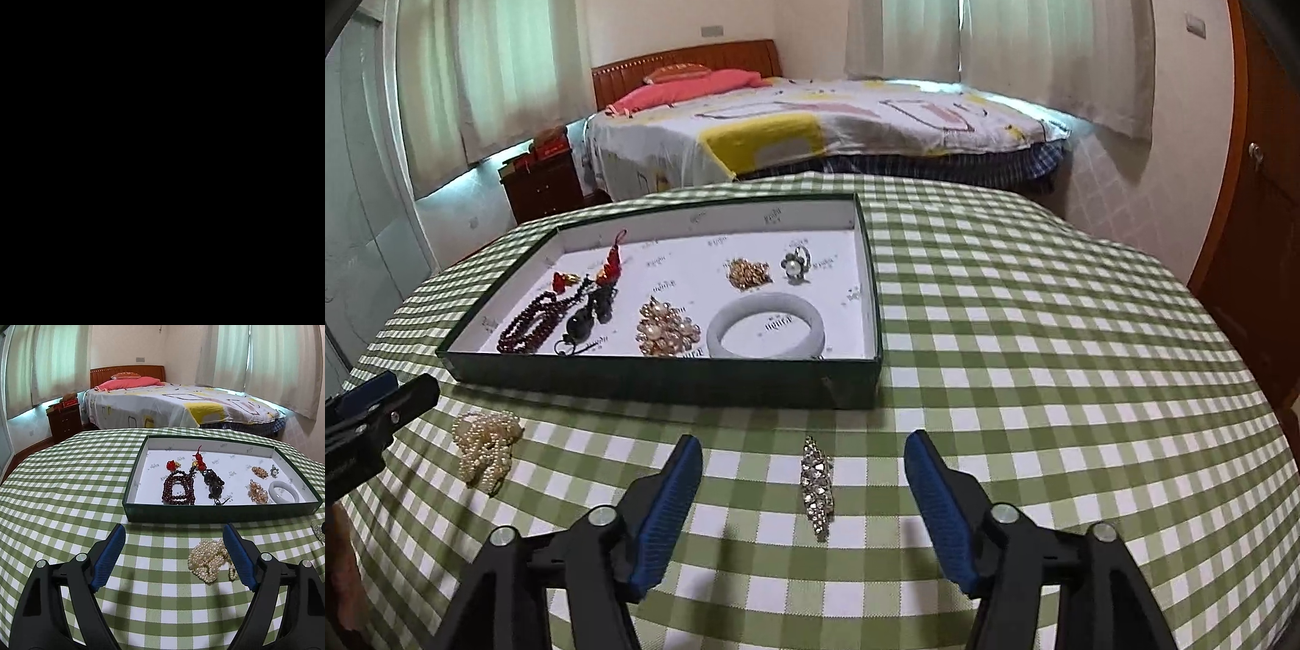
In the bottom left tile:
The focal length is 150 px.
the red tassel charm at 200,461 camera depth ... 282 mm
the dark green tray at 225,515 camera range ... 174 mm
depth gap the point at 246,419 vs the bed at 175,402 ... 206 mm
camera range to the nightstand at 65,421 ... 1560 mm
the dark green tray at 225,515 → the nightstand at 65,421 length ... 2122 mm
more distant of the point at 173,398 / the point at 174,549 ... The point at 173,398
